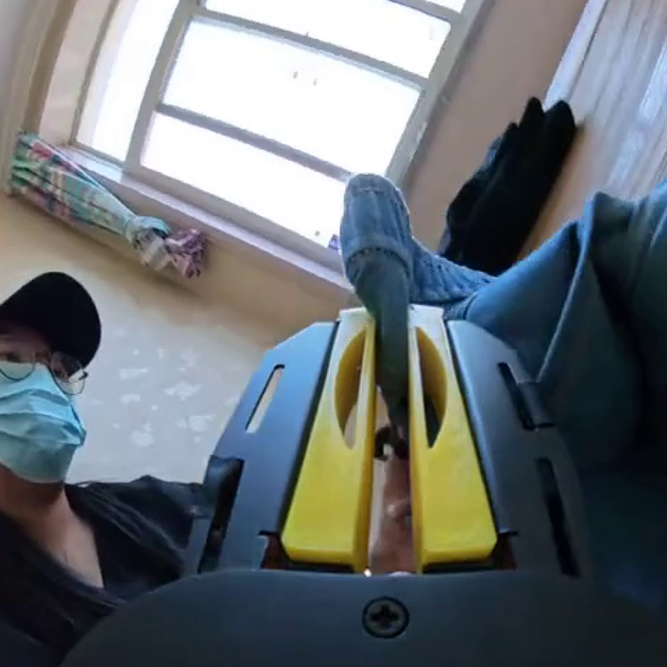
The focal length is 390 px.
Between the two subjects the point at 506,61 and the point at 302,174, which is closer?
the point at 506,61

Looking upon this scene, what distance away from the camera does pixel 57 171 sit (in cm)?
159.1

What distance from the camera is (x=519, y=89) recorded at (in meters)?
1.127

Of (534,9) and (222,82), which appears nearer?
(534,9)

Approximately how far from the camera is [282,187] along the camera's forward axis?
1.707 m

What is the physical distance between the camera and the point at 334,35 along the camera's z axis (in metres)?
1.395

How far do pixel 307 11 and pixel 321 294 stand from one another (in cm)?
129.3

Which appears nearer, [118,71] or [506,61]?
[506,61]

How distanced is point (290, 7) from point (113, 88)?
3.690 feet

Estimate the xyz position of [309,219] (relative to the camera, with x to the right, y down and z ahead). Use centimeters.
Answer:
(-11.3, -50.9, 171.3)

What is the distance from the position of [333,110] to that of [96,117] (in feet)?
4.836

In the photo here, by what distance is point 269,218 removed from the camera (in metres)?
1.732

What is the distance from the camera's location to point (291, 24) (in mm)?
1422

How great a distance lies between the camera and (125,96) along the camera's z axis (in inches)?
69.57

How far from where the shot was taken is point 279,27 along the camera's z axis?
4.720ft

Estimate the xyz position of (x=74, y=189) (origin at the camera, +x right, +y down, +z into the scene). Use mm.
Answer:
(-1292, -679, 1616)

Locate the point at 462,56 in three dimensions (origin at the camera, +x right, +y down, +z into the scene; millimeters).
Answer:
(446, -1016, 1151)

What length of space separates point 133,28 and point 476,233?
2260 mm

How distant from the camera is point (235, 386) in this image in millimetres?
1421

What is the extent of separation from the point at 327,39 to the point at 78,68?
148.9cm

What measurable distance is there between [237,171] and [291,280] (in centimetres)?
60.8
